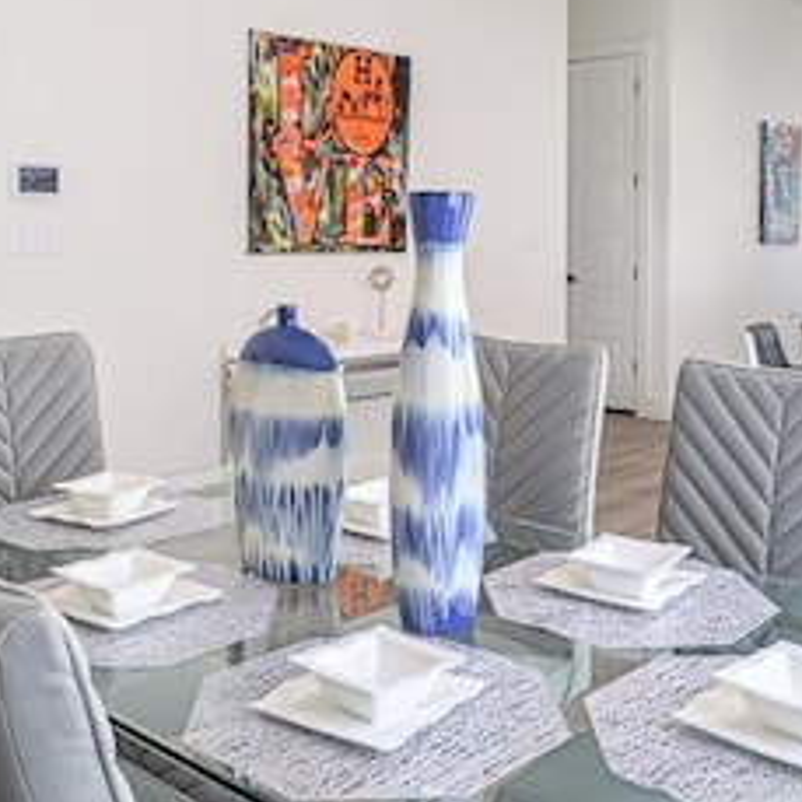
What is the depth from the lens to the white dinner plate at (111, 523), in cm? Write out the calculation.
Edge pixels: (28, 513), (178, 505)
Actual size parallel to the image plane ≈ 27.1 cm
Size in pixels = √((178 - 28)² + (513 - 505)²) = 150 px
Focal length ≈ 1080 px
Depth = focal length × actual size / size in pixels = 1080 × 27.1 / 150 = 195.1 cm
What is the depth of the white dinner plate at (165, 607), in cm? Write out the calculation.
Edge pixels: (46, 600), (222, 590)
Actual size parallel to the image plane ≈ 24.4 cm
Size in pixels = √((222 - 46)² + (600 - 590)²) = 176 px
Depth = focal length × actual size / size in pixels = 1080 × 24.4 / 176 = 149.7 cm
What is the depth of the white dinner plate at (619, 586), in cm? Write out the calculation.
Edge pixels: (536, 578), (696, 585)
Actual size parallel to the image plane ≈ 23.1 cm
Size in pixels = √((696 - 536)² + (585 - 578)²) = 160 px
Depth = focal length × actual size / size in pixels = 1080 × 23.1 / 160 = 155.9 cm
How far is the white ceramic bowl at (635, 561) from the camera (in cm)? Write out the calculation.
Edge pixels: (569, 556), (675, 572)
Actual size parallel to the image plane ≈ 15.5 cm
Size in pixels = √((675 - 569)² + (572 - 556)²) = 107 px
Depth = focal length × actual size / size in pixels = 1080 × 15.5 / 107 = 156.4 cm
